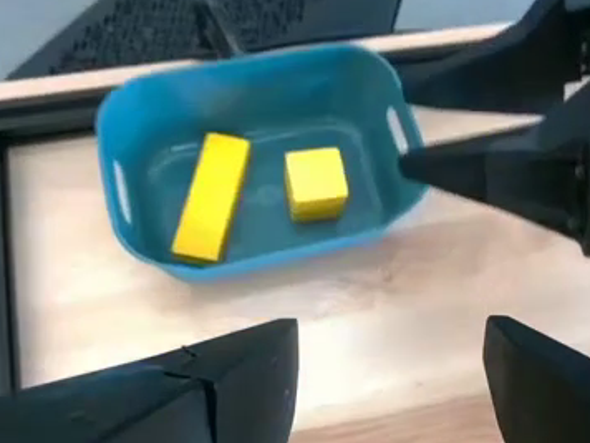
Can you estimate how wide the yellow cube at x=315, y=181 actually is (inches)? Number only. 1.3
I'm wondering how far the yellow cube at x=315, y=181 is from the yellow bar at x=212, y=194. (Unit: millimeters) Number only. 59
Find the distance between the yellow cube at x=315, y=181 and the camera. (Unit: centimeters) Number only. 29.6
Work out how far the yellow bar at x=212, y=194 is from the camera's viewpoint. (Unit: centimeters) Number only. 30.2
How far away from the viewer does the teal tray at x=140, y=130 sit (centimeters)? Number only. 29.5
